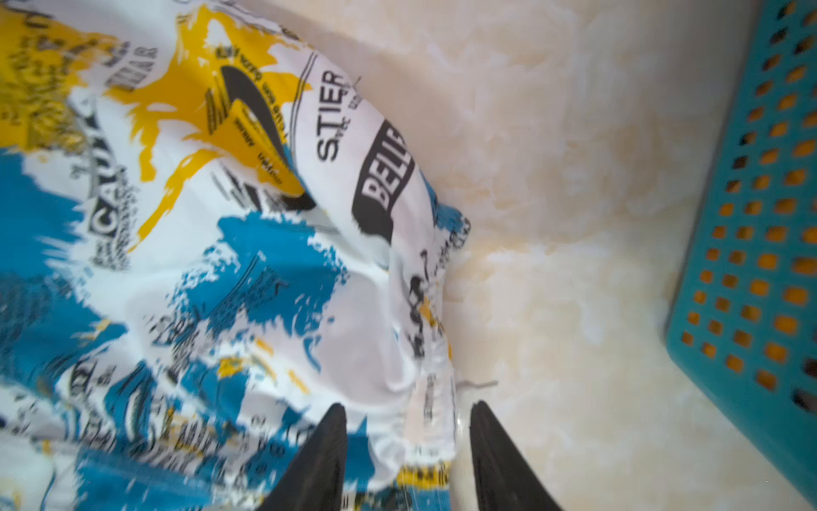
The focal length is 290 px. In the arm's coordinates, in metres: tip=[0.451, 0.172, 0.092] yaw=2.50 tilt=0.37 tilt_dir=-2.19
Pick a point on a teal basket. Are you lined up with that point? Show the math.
Teal basket: at (741, 334)
Where the gripper would land: (403, 332)
Gap right in the picture ≈ 0.150 m
Gap up in the picture ≈ 0.013 m
Picture right, in the arm's axes = (cos(yaw), sin(yaw)) = (cos(2.50), sin(2.50)) = (-0.801, 0.598)
Picture up, in the arm's axes = (-sin(yaw), cos(yaw)) = (-0.598, -0.801)
Move = gap right · picture right + gap up · picture up = 0.150 · (-0.801, 0.598) + 0.013 · (-0.598, -0.801) = (-0.128, 0.079) m
Target = tip + move = (0.451, 0.172) + (-0.128, 0.079) = (0.323, 0.251) m
Distance to move = √((-0.128)² + 0.079²) = 0.150 m
Lined up (within 0.02 m)? 0.150 ≥ 0.02, so no
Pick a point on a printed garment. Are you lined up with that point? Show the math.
Printed garment: at (231, 235)
Where the gripper would land: (403, 332)
Gap right in the picture ≈ -0.082 m
Gap up in the picture ≈ 0.053 m
Picture right, in the arm's axes = (cos(yaw), sin(yaw)) = (cos(2.50), sin(2.50)) = (-0.801, 0.598)
Picture up, in the arm's axes = (-sin(yaw), cos(yaw)) = (-0.598, -0.801)
Move = gap right · picture right + gap up · picture up = -0.082 · (-0.801, 0.598) + 0.053 · (-0.598, -0.801) = (0.034, -0.091) m
Target = tip + move = (0.451, 0.172) + (0.034, -0.091) = (0.485, 0.081) m
Distance to move = √(0.034² + (-0.091)²) = 0.097 m
Lined up (within 0.02 m)? 0.097 ≥ 0.02, so no
